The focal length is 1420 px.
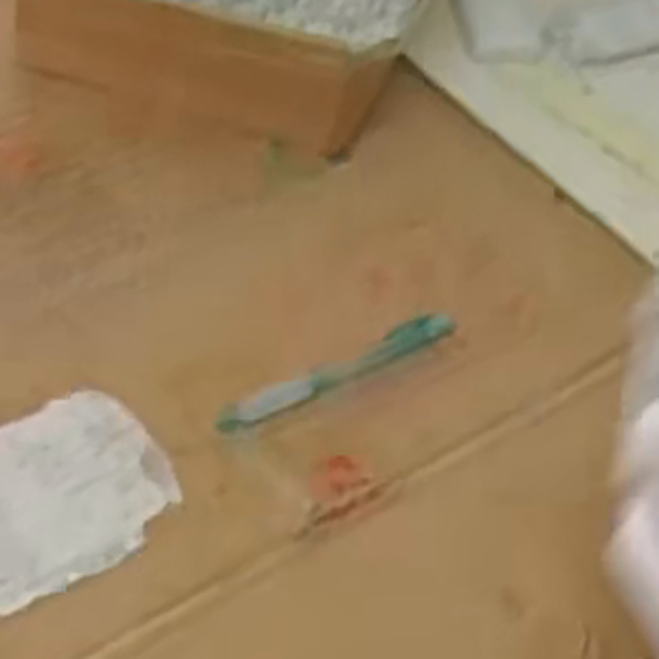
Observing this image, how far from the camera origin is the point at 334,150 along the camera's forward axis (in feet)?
2.406

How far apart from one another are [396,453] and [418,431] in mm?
17

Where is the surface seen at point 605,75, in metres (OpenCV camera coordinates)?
(0.153, -0.142, 0.801)

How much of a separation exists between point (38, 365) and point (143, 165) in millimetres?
154

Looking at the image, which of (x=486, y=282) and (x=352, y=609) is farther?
(x=486, y=282)

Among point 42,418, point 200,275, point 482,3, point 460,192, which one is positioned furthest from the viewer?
point 482,3

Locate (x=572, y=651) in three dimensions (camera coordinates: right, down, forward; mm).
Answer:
(94, 126, 572)

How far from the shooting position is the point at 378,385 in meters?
0.643

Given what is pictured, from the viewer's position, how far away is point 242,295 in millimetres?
656

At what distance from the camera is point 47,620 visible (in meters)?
0.542

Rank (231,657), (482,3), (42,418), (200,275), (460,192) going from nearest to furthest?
1. (231,657)
2. (42,418)
3. (200,275)
4. (460,192)
5. (482,3)

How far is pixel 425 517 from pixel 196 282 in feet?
0.508

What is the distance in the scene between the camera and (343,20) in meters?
0.776

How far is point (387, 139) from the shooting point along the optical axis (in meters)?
0.747

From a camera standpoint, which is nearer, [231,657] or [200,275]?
[231,657]

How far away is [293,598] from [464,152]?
11.28 inches

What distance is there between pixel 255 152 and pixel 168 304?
13.2 centimetres

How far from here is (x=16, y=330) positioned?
63.4 cm

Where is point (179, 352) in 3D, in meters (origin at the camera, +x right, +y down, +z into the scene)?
(-0.068, 0.010, 0.636)

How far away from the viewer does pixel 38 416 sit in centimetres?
60.1

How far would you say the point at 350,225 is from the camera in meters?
0.694
